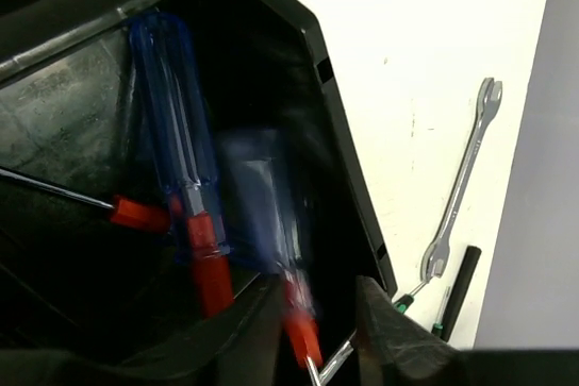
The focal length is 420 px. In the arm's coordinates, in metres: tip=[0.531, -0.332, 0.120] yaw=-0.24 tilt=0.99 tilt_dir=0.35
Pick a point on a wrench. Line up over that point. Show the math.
Wrench: pixel (433, 263)
Spot straight below the gripper: (262, 262)
Gap right in the image: about 0.282 m
Gap up in the image: about -0.128 m
Image right, in the arm's axes = (cos(yaw), sin(yaw)) = (cos(-0.24), sin(-0.24)) = (0.971, -0.238)
Image up, in the arm's axes = (-sin(yaw), cos(yaw)) = (0.238, 0.971)
Move = gap right * image right + gap up * image up = 0.282 * (0.971, -0.238) + (-0.128) * (0.238, 0.971) = (0.243, -0.191) m
Target = tip + move = (0.531, -0.332) + (0.243, -0.191) = (0.774, -0.523) m
Length of the move = sqrt(0.243^2 + (-0.191)^2) = 0.309 m
Lined up to begin with (within 0.02 m)? 0.309 >= 0.02, so no
